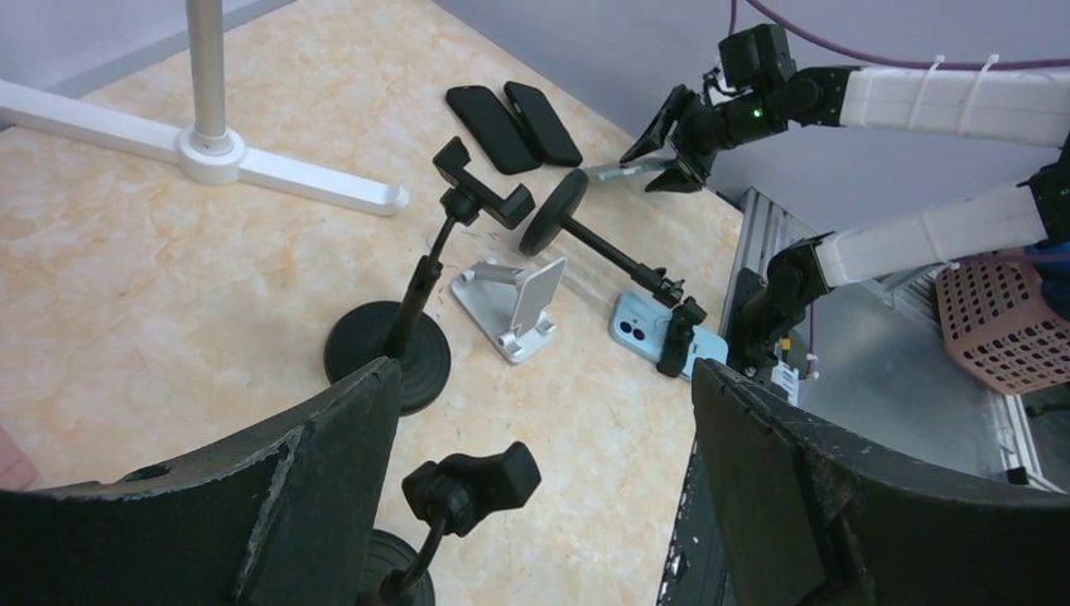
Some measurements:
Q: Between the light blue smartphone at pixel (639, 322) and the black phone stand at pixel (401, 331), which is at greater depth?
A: I'd go with the light blue smartphone.
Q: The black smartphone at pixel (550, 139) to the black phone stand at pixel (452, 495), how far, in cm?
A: ~58.7 centimetres
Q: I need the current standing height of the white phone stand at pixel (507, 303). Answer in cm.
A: I'd say 9.3 centimetres.
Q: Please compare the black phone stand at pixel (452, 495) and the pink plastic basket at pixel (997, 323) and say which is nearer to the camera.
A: The black phone stand, by the look of it.
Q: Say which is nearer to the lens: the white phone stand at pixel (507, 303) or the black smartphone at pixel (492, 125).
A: The white phone stand, by the look of it.
